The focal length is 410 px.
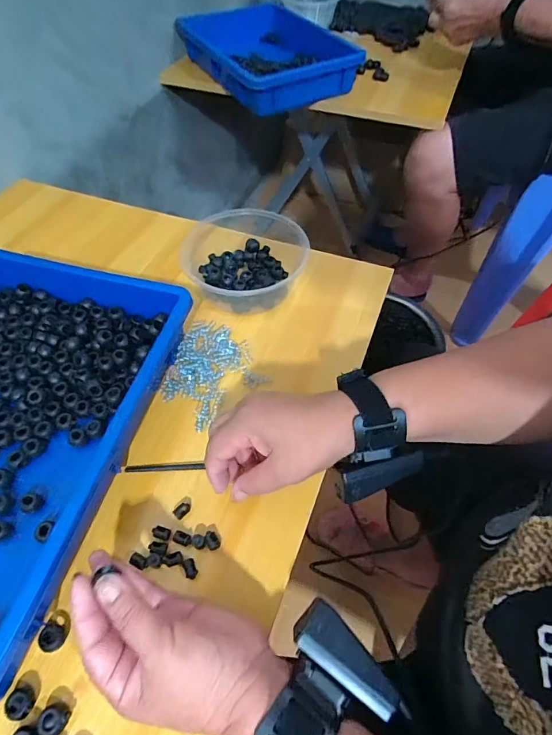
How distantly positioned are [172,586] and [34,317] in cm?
30.7

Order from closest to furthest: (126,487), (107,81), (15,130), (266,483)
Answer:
(266,483), (126,487), (15,130), (107,81)

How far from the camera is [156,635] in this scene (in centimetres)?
22.2

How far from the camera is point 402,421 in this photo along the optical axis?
0.902 feet

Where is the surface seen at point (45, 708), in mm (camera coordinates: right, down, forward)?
(-148, 220, 250)

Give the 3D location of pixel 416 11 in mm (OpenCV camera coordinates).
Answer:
(266, -674, 835)

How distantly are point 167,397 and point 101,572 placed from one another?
0.178m

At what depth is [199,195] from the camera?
3.370 feet

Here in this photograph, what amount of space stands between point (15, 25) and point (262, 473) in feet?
2.154

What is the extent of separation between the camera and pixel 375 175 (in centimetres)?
113.8

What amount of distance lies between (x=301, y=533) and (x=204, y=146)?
93.1 cm

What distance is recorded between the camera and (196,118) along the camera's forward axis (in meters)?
0.924

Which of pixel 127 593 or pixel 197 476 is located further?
pixel 197 476

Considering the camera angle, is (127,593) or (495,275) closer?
(127,593)

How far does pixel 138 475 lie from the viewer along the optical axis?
1.153 feet

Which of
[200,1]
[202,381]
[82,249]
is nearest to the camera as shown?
[202,381]

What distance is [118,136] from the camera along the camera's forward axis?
0.747 m

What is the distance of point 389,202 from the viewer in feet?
4.075

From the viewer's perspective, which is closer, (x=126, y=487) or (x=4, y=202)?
(x=126, y=487)

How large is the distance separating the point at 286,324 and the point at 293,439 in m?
0.206

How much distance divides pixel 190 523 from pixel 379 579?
50.2 cm

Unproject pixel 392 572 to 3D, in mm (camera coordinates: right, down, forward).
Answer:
(197, 351, 686)

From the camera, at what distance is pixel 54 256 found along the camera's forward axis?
20.50 inches
